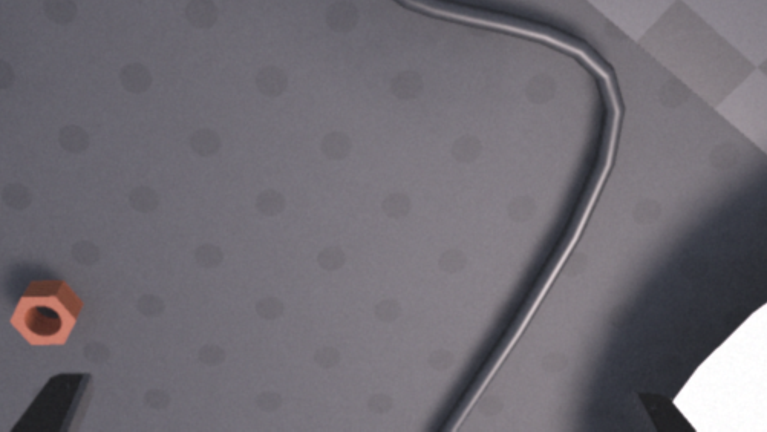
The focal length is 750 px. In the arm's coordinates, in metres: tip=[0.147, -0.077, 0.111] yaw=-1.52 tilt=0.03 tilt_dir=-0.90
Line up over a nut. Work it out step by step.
Nut: pixel (42, 324)
Where the gripper would land: (344, 226)
Error right in the picture ≈ -0.086 m
Error up in the picture ≈ -0.033 m
Picture right, in the arm's axes = (cos(yaw), sin(yaw)) = (cos(-1.52), sin(-1.52)) = (0.051, -0.999)
Picture up, in the arm's axes = (-sin(yaw), cos(yaw)) = (0.999, 0.051)
Move = error right × picture right + error up × picture up = -0.086 × (0.051, -0.999) + (-0.033) × (0.999, 0.051) = (-0.037, 0.084) m
New position = tip + move = (0.147, -0.077) + (-0.037, 0.084) = (0.110, 0.007) m
Distance to move = √((-0.037)² + 0.084²) = 0.092 m
Lined up to begin with (within 0.02 m)? 0.092 ≥ 0.02, so no
